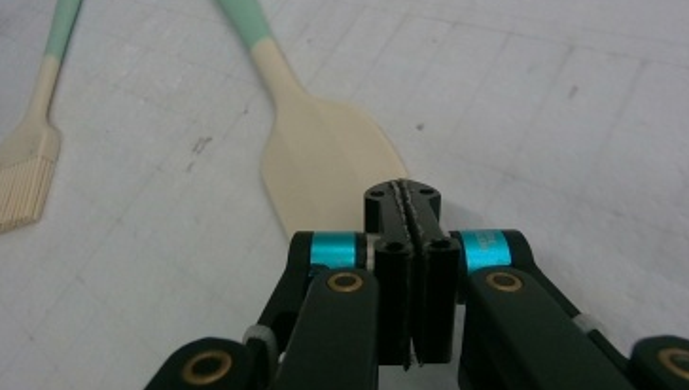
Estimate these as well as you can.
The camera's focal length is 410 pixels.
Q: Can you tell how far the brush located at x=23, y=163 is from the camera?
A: around 7.0 inches
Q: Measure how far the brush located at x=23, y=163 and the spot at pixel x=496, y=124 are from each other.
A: around 7.5 inches
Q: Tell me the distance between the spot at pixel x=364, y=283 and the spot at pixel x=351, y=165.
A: around 2.4 inches
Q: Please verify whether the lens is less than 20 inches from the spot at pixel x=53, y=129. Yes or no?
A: yes
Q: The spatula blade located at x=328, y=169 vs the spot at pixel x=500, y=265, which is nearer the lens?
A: the spot at pixel x=500, y=265
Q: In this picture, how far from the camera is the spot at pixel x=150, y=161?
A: around 6.4 inches
